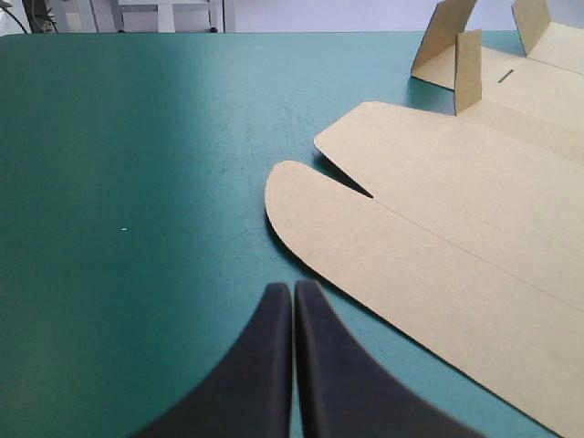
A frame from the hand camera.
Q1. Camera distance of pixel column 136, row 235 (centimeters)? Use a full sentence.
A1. The distance between the lens and pixel column 136, row 235 is 37.9cm.

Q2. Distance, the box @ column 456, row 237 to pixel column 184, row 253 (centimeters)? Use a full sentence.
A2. The estimated distance from pixel column 184, row 253 to the box @ column 456, row 237 is 23.1cm.

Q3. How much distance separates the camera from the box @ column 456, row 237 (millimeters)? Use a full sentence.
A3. The camera sees the box @ column 456, row 237 at a depth of 392mm.

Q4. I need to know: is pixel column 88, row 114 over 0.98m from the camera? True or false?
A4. false

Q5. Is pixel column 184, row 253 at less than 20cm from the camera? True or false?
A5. false

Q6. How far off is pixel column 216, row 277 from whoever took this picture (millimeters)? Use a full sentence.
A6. The estimated depth of pixel column 216, row 277 from the camera is 348mm.

